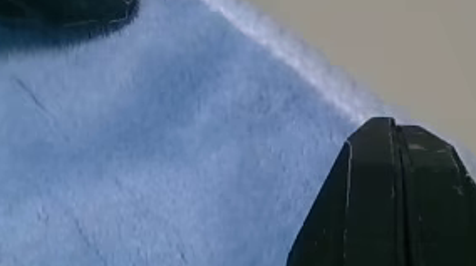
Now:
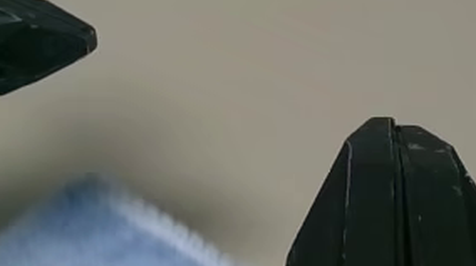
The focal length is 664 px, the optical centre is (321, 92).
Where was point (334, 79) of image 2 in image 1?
out of view
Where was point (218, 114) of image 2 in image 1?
out of view
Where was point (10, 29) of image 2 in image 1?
moved
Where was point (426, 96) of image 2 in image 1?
out of view
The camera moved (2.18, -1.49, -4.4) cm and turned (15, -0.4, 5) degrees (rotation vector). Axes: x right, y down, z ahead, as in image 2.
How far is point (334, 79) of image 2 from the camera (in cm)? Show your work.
Same point in image 1: out of view, so can't triangulate
Estimated depth ≈ 35.5 cm
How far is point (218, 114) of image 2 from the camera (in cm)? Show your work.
Same point in image 1: out of view, so can't triangulate
Estimated depth ≈ 33.2 cm
